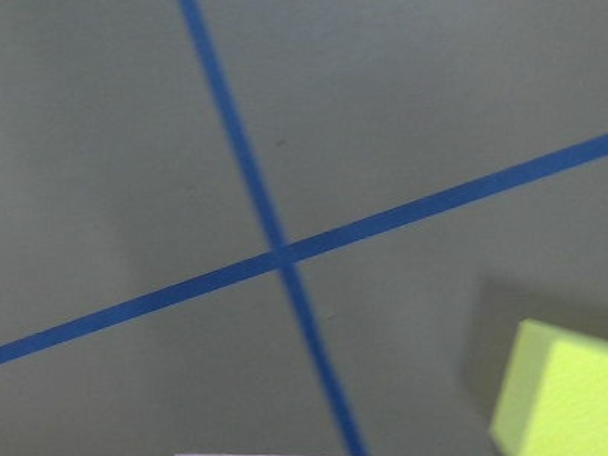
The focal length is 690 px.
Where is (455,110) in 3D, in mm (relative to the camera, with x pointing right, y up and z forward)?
(75, 58, 353)

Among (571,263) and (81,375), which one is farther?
(81,375)

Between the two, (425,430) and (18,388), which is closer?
(425,430)

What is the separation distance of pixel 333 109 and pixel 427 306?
112 mm

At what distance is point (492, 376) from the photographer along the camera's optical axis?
1.150 ft

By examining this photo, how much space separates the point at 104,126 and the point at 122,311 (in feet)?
0.336

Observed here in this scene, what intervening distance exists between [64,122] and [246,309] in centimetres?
14.6

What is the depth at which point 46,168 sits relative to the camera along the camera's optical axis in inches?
14.88

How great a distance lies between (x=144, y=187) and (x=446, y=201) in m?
0.159

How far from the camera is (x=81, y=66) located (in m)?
0.375

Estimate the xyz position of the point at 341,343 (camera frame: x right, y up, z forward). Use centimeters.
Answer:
(1.9, -6.1, 35.9)

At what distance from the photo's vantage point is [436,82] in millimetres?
354

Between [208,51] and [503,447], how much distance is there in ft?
0.808

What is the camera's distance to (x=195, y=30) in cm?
36.8

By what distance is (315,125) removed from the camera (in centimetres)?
36.1

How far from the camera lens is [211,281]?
367mm

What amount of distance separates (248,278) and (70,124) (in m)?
0.132

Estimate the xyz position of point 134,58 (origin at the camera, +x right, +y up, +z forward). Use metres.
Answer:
(-0.092, 0.092, 0.372)

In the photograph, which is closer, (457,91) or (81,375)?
(457,91)

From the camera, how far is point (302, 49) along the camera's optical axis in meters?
0.361

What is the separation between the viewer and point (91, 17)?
0.375m
